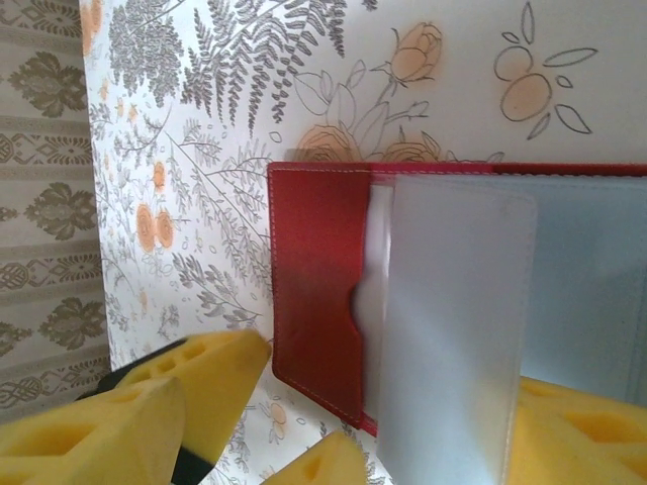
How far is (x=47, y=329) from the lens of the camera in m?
0.476

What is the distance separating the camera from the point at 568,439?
0.062m

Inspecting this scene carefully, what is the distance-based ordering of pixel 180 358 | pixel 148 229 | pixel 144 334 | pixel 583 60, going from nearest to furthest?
pixel 583 60, pixel 180 358, pixel 148 229, pixel 144 334

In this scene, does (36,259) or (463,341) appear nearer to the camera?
(463,341)

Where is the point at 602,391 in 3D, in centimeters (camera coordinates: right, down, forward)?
(6.5, 3.5, 9.2)

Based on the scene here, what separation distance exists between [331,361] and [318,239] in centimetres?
5.0

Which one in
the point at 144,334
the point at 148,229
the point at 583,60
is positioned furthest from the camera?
the point at 144,334

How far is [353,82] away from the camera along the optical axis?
0.475 ft

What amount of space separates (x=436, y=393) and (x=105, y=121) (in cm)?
38.4

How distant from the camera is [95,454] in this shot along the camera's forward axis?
0.060 m

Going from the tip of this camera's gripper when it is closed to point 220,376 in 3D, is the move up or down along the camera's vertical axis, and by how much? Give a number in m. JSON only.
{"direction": "down", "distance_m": 0.022}

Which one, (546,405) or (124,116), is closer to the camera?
(546,405)

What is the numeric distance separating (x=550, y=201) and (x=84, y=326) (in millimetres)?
562

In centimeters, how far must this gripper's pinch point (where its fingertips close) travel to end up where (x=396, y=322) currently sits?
3.2

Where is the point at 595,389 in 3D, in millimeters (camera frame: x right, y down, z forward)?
(64, 35, 92)

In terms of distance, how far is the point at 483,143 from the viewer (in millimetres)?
113

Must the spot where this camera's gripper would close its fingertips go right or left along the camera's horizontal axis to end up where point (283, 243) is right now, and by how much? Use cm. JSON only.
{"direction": "left", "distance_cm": 2.0}

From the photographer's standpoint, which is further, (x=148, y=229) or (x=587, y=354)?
(x=148, y=229)

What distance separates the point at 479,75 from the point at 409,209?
44 millimetres

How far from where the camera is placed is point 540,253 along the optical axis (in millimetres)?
94

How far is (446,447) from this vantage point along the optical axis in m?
0.104

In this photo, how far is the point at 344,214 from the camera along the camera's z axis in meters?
0.145

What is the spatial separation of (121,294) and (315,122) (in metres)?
0.321

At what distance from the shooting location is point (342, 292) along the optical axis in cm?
15.1

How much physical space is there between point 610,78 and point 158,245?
11.55 inches

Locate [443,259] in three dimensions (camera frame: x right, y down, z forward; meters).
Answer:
(0.029, 0.004, 0.099)

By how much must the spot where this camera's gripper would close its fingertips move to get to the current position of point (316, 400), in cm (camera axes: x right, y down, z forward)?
(-0.5, 3.4, 8.0)
